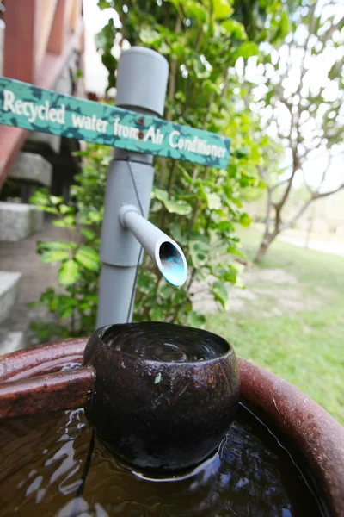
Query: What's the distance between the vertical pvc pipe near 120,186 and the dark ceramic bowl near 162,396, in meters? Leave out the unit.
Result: 0.320
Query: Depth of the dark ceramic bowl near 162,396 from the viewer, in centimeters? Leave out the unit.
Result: 33.3
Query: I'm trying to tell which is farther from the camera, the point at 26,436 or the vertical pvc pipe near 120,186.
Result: vertical pvc pipe near 120,186
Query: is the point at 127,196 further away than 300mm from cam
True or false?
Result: true
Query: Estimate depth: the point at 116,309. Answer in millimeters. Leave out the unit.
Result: 595
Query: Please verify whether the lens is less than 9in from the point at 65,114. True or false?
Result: false
